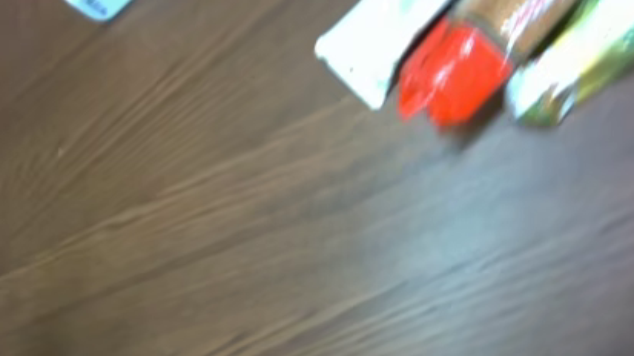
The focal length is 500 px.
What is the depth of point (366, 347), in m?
0.420
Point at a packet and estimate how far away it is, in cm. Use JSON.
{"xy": [485, 39], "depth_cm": 31.6}
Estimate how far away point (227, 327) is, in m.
0.486
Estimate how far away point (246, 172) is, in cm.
47.5
